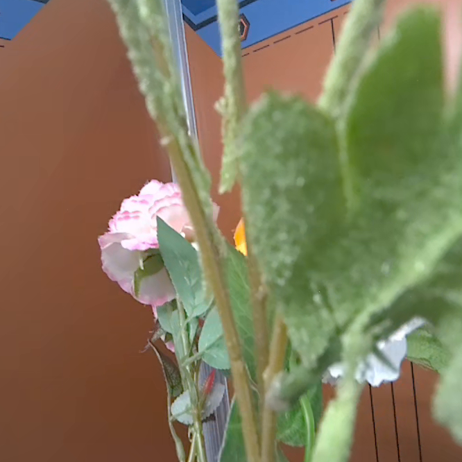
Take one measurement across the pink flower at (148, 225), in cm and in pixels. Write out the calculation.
Real size: about 7.1 cm
Edges: (128, 292), (162, 182)
Size in pixels = sqrt((162 - 128)^2 + (292 - 182)^2) = 115 px
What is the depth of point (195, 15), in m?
0.886
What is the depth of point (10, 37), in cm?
68.6
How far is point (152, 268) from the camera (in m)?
0.285
